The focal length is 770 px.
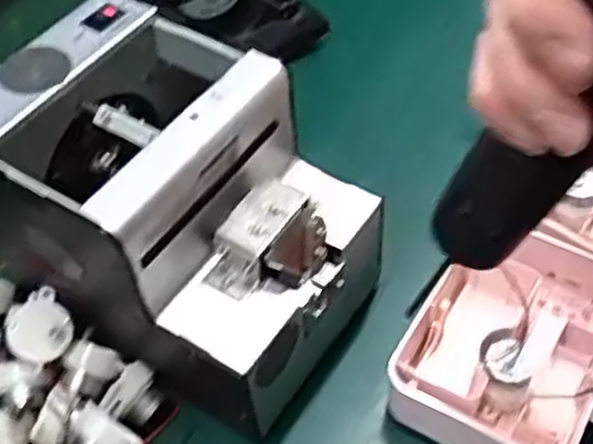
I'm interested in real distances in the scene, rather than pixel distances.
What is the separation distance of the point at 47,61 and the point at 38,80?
1.2cm

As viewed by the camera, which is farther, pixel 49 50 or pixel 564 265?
pixel 564 265

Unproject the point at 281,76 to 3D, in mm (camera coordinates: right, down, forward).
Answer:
(-7, -71, 377)

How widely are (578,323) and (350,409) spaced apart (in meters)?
0.139

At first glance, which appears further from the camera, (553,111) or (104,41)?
(104,41)

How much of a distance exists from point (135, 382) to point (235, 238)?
0.326 feet

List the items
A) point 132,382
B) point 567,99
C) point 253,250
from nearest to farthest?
point 567,99
point 253,250
point 132,382

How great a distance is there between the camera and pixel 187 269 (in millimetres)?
379

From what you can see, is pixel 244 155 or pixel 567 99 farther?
pixel 244 155

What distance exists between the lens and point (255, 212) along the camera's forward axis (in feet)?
1.223

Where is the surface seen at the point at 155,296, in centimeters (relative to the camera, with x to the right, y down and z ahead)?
(-6.6, 3.5, 36.7)

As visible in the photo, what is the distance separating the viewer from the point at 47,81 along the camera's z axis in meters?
0.371

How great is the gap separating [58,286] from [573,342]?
11.06 inches

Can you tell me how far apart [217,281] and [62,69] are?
125mm

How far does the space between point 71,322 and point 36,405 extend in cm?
4.6

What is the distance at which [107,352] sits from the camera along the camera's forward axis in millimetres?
414

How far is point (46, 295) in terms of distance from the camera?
1.338 feet

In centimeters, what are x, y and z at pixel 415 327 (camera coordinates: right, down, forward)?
(6.3, 5.6, 40.4)

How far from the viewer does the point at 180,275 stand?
0.376 m

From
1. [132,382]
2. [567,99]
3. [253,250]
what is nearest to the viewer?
[567,99]

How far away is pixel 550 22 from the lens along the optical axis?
190 millimetres

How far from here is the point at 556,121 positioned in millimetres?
202

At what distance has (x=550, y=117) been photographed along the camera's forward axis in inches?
7.99
